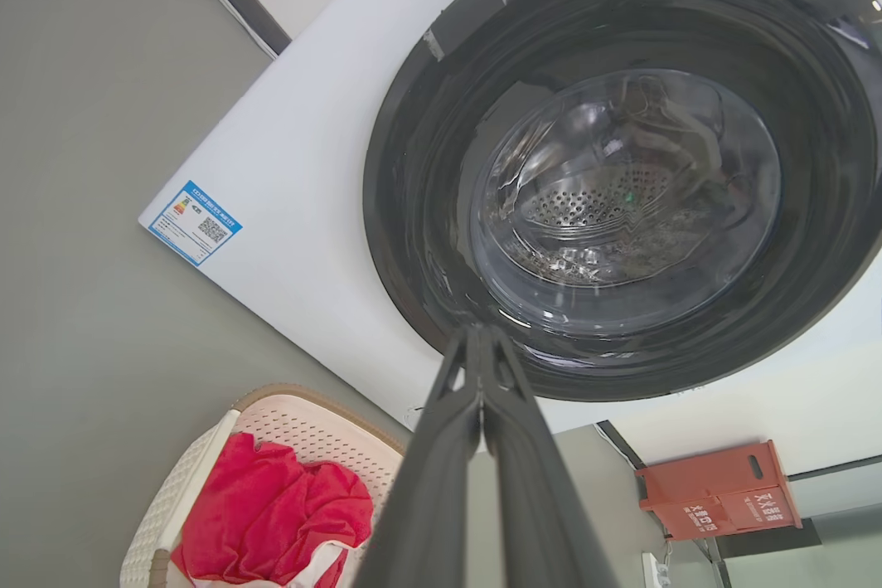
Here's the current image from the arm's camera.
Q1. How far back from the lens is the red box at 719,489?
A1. Roughly 1219 mm from the viewpoint.

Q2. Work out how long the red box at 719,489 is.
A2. I'd put the red box at 719,489 at 439 mm.

